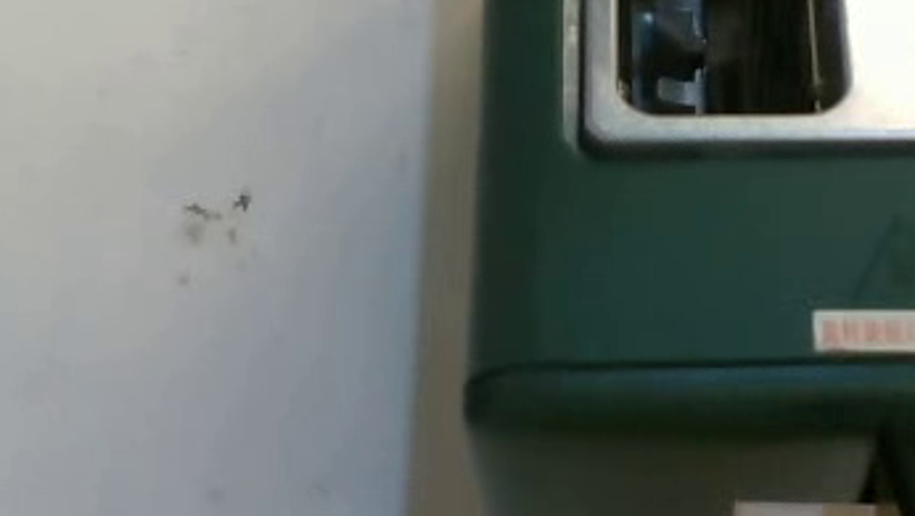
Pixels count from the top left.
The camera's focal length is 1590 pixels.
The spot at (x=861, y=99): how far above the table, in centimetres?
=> Its height is 16.4cm.
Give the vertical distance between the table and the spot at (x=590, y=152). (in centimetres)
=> Its height is 16.2cm.
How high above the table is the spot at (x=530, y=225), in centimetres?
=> Its height is 16.3cm.
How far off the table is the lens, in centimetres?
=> It's 36.7cm up.
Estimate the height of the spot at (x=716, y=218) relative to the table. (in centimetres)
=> It's 16.4cm up.
